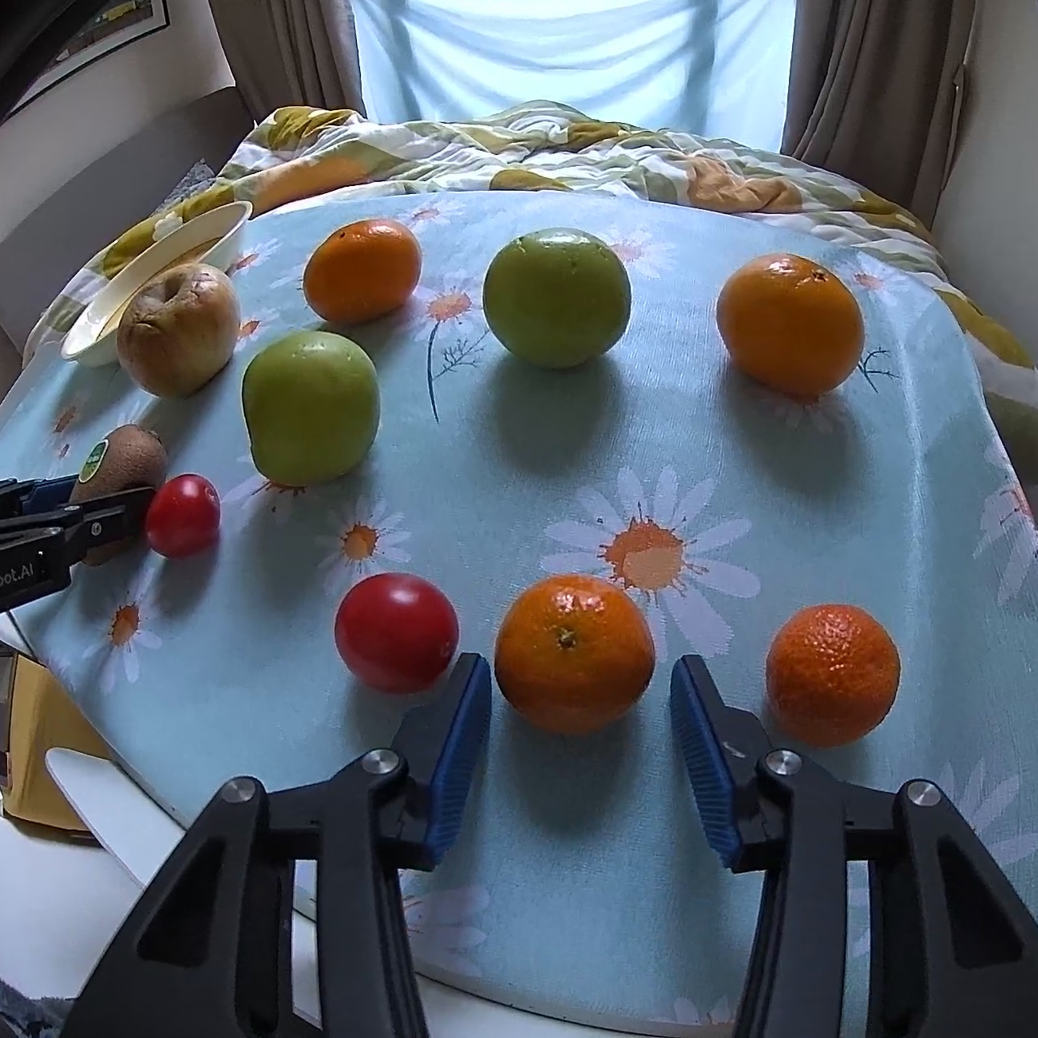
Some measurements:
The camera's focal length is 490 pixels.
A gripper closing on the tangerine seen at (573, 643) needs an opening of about 3.5cm.
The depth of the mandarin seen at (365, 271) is 17.3cm.
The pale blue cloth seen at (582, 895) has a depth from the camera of 9.8cm.
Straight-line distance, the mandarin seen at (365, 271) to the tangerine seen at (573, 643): 18.1cm.
